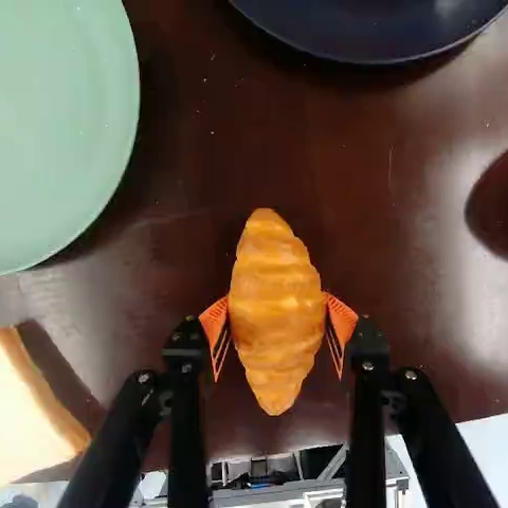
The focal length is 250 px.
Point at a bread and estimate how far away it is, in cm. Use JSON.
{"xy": [276, 301], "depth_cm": 14.9}
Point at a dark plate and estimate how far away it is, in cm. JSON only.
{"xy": [373, 32], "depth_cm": 16.6}
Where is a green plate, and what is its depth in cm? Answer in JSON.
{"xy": [34, 78], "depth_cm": 16.3}
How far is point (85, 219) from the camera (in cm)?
17.1
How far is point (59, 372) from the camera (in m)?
0.200
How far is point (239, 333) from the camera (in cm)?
15.8
